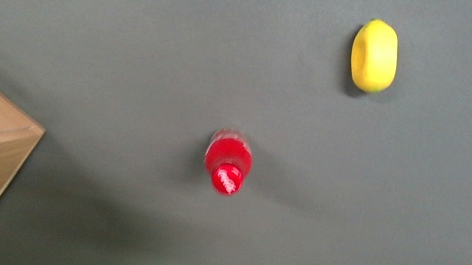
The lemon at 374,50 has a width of 5.2 cm.
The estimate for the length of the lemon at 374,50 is 8.5 cm.
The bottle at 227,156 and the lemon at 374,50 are 22.5 cm apart.
